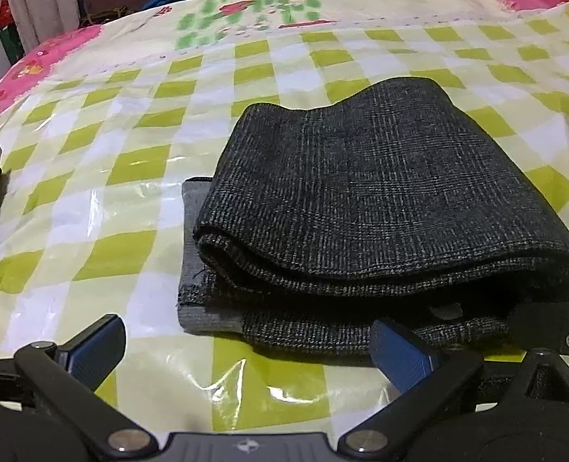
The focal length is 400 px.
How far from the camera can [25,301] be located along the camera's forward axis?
0.25 m

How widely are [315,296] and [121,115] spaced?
373 mm

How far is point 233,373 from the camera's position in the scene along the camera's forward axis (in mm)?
186

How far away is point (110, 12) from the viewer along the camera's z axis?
1.82 meters

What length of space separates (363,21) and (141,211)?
1.831 feet

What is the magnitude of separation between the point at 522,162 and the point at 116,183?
34.7cm

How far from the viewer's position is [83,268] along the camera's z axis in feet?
0.87

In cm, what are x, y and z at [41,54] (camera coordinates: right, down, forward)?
(-73.3, -54.5, 99.4)

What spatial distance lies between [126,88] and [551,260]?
554 mm

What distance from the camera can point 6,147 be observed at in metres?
0.47

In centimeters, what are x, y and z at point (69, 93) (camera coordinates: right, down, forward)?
(-33.3, -21.7, 54.3)

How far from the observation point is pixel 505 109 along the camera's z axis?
0.35 m

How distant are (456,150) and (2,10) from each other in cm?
262.4

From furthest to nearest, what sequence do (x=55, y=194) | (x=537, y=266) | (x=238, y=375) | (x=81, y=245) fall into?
(x=55, y=194)
(x=81, y=245)
(x=238, y=375)
(x=537, y=266)

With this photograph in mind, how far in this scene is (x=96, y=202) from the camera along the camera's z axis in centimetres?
32.1

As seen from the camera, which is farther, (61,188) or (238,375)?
(61,188)

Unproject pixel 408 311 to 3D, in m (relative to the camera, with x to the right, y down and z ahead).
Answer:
(0.061, 0.039, 0.190)

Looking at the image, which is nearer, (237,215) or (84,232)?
(237,215)

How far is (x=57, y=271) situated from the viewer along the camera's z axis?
27.0 centimetres

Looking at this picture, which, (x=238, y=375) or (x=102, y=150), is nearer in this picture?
(x=238, y=375)

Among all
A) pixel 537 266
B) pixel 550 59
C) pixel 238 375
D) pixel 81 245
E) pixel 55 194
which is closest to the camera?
pixel 537 266

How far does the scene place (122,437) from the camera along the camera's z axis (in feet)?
0.19

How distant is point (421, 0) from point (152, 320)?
0.81 meters
